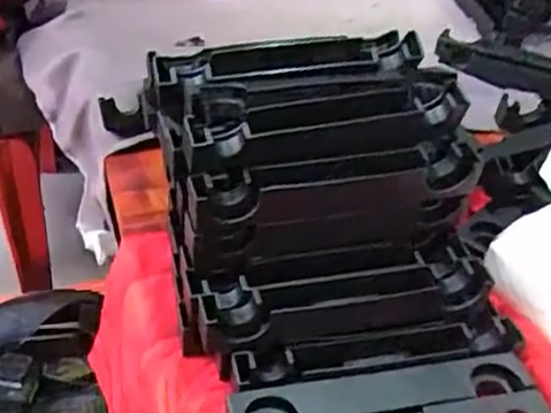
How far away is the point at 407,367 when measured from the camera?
0.475 m

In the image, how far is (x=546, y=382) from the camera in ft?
1.623

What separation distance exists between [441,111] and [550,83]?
1.258 feet

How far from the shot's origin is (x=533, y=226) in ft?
1.710

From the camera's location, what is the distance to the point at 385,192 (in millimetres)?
497

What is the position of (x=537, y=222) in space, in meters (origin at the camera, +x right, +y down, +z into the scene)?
(0.183, 0.011, 0.522)

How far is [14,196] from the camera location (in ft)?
3.732

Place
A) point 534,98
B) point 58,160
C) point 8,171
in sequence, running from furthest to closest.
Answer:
point 58,160 → point 8,171 → point 534,98

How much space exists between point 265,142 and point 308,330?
126mm

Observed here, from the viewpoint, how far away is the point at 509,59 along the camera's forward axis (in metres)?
0.858

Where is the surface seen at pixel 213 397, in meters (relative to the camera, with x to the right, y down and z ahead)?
(-0.040, 0.123, 0.474)

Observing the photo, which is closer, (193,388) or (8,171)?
(193,388)

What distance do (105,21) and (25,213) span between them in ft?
1.266

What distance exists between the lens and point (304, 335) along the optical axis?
1.581 feet

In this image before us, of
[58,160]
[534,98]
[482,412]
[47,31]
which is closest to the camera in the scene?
[482,412]

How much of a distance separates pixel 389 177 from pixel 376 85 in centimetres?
7.3

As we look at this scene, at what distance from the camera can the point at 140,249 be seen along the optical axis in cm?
57.0

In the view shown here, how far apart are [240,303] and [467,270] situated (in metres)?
0.158

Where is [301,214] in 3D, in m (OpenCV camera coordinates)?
(0.017, 0.005, 0.480)

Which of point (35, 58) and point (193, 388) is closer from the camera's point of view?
point (193, 388)

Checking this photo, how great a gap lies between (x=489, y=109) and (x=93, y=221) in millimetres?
472

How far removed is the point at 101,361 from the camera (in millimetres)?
609
